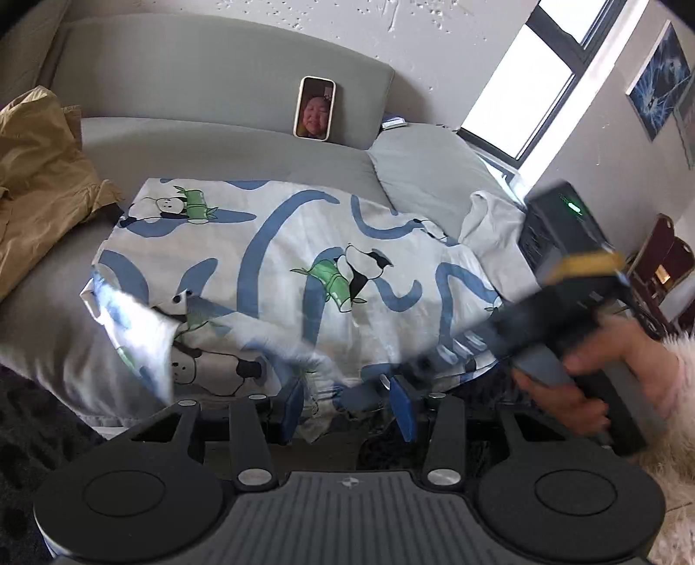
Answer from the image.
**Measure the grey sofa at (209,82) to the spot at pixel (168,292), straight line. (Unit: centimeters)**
59.7 cm

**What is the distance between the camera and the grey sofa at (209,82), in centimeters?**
54.0 cm

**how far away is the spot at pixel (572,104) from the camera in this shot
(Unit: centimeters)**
94.4 cm

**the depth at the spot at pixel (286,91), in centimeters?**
61.4 cm

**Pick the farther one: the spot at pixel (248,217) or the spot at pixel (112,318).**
The spot at pixel (248,217)

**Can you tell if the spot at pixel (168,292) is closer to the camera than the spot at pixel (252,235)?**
Yep

